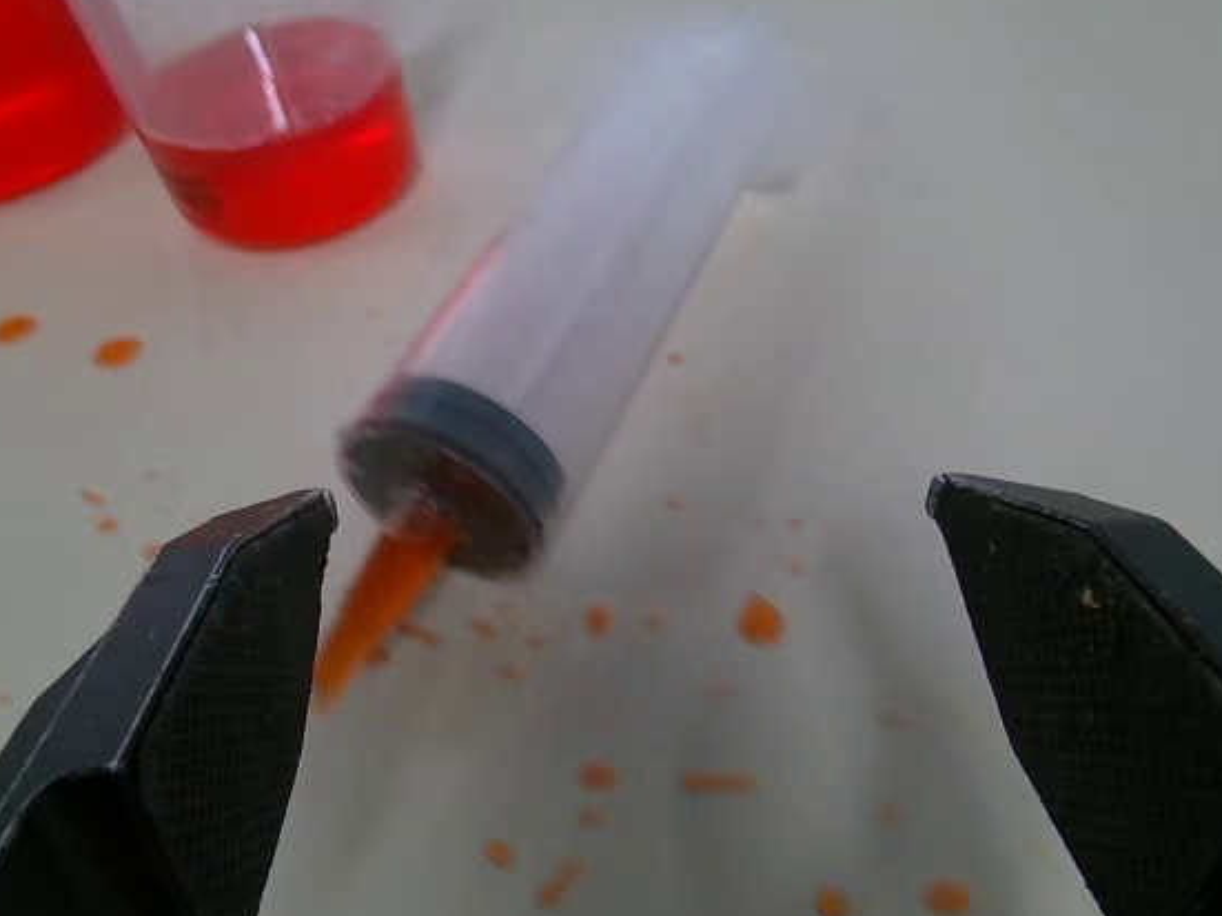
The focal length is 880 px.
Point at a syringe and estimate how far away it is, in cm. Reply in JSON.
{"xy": [486, 429], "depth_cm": 14.0}
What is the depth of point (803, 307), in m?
0.174
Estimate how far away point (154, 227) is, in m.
0.221
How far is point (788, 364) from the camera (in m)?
0.165
